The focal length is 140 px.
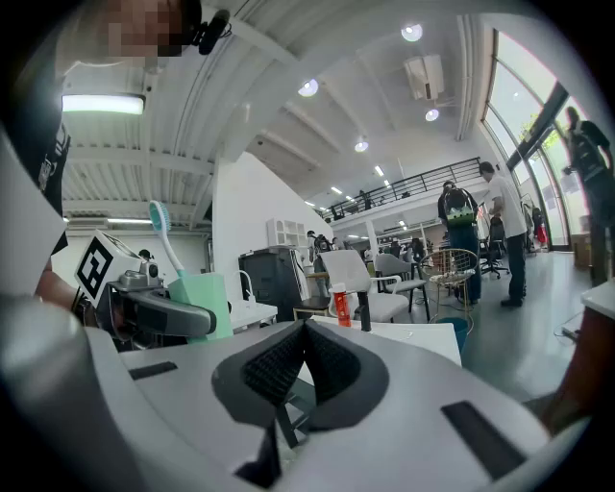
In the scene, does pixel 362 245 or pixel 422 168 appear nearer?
pixel 422 168

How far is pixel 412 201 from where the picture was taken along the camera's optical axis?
4.740 meters

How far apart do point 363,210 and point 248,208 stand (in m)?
4.889

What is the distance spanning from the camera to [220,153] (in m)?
1.629

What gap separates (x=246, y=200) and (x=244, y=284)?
6.076ft

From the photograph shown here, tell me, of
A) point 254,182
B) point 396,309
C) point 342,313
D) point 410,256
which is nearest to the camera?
point 342,313

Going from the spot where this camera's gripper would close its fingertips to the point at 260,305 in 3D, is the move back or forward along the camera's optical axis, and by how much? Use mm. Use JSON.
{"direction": "forward", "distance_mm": 1063}

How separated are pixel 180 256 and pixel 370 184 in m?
7.930

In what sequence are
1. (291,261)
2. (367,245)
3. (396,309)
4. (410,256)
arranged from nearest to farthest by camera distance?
1. (396,309)
2. (291,261)
3. (410,256)
4. (367,245)

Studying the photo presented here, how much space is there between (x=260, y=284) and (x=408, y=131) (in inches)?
299.21

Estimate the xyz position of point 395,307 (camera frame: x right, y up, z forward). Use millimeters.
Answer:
(583, -402, 842)

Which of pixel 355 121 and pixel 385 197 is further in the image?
pixel 385 197

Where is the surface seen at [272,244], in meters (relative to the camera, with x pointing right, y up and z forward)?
(-0.738, 0.043, 2.976)

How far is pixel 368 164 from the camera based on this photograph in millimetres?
5821

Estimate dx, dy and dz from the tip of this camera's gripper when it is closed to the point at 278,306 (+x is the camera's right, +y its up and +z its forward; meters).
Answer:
(-0.293, -0.550, 1.290)

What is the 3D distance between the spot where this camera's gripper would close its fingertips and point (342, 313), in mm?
590

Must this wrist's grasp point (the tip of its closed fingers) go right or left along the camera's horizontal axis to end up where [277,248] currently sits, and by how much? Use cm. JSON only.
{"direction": "left", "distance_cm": 32.4}

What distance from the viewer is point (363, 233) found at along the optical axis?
670.2 cm

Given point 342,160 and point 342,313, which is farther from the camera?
point 342,160

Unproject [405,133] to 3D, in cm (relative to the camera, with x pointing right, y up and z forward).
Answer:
(407.4, 476.6, 448.1)

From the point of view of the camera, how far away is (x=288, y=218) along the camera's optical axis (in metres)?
3.531

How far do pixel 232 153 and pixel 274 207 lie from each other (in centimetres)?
173.8

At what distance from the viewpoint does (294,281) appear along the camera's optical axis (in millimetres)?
1641

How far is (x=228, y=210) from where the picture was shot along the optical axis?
1645 millimetres

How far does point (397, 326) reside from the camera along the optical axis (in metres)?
0.515

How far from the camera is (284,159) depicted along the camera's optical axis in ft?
19.265

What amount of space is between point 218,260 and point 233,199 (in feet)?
2.664
